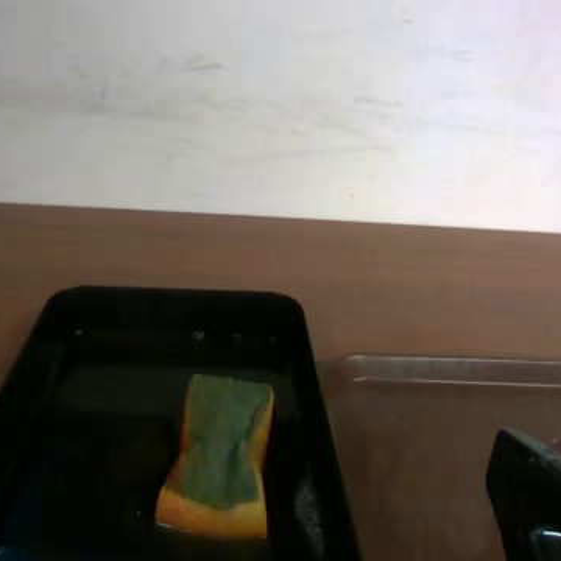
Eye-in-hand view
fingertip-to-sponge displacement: Left: 1.5 cm, down: 13.4 cm, forward: 10.8 cm.
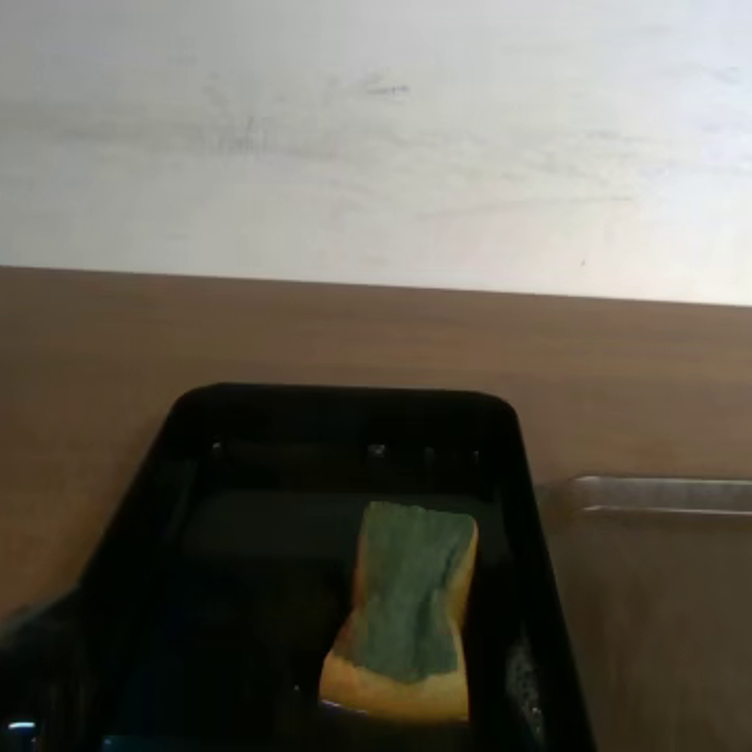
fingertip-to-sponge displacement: Left: 1.5 cm, down: 13.5 cm, forward: 10.8 cm.
